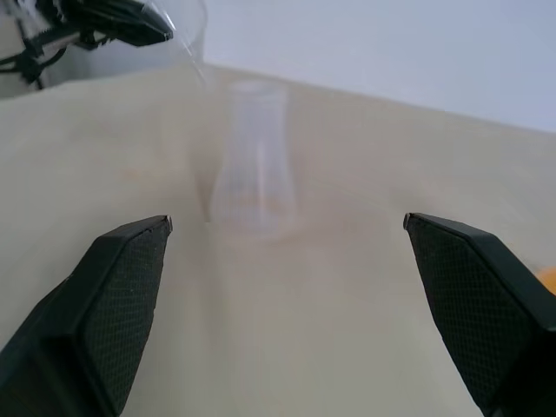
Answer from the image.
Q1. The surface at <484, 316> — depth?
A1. around 6.6 cm

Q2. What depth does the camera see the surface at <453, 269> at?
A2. around 7.7 cm

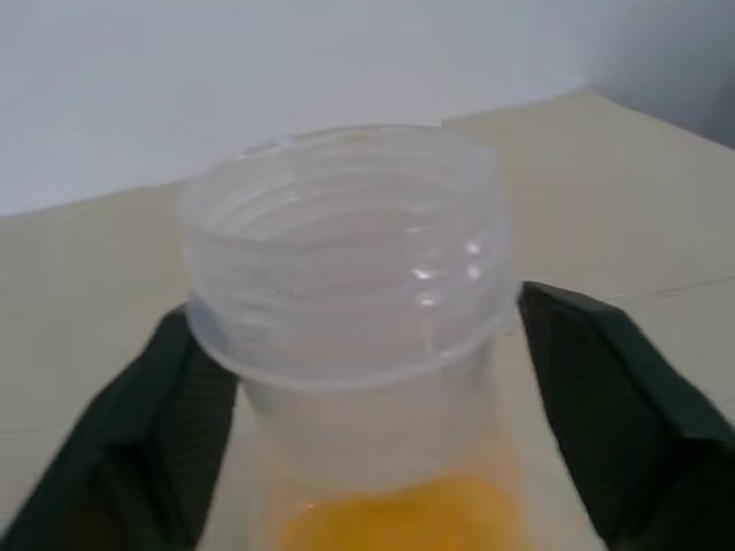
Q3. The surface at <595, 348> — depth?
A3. around 7.1 cm

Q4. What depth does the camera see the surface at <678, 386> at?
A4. around 6.3 cm

